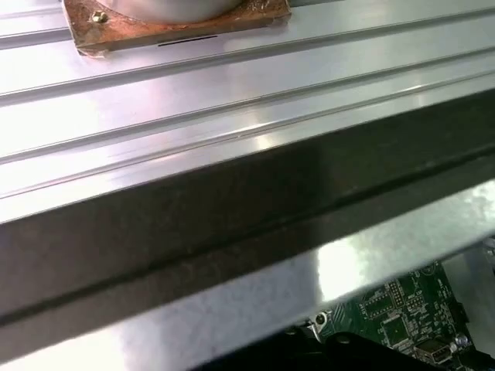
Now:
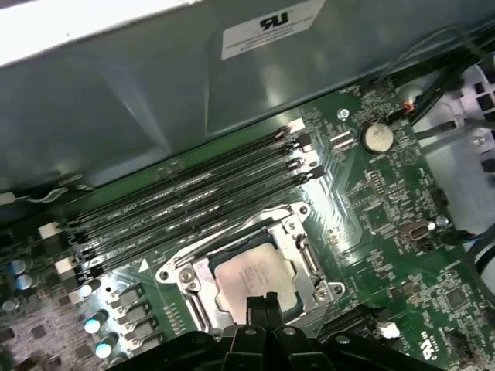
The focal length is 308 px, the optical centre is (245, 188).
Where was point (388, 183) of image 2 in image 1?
[406, 293]
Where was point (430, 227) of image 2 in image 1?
[452, 349]
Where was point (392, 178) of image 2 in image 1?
[411, 289]
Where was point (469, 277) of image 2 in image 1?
out of view
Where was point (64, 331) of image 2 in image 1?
out of view
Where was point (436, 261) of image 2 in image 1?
out of view
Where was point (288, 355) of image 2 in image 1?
on the gripper
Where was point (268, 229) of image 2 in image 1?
hidden
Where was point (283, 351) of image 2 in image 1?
on the gripper
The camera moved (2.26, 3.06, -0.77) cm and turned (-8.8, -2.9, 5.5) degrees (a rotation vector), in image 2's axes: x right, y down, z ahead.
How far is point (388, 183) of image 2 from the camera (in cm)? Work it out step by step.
Match in image 1: (406, 293)
Lens distortion: small
With the camera's turn undone = (406, 293) rotated by (8.8, 2.9, -5.5) degrees = (427, 228)
Disparity in y = 228 - 183 = 45 px
Pixels from centre = 228 - 188 = 40 px
Depth = (focal length * move down - pixels from centre * move ahead) / disparity = (308 * 3.06 - 40 * (-0.77)) / 45 = (942.48 - (-30.8)) / 45 = 973.28 / 45 = 21.6 cm
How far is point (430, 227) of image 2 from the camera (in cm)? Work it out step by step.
Match in image 1: (452, 349)
Lens distortion: small
With the camera's turn undone = (452, 349) rotated by (8.8, 2.9, -5.5) degrees = (474, 277)
Disparity in y = 277 - 227 = 50 px
Pixels from centre = 277 - 188 = 89 px
Depth = (focal length * move down - pixels from centre * move ahead) / disparity = (308 * 3.06 - 89 * (-0.77)) / 50 = (942.48 - (-68.53)) / 50 = 1011.01 / 50 = 20.2 cm
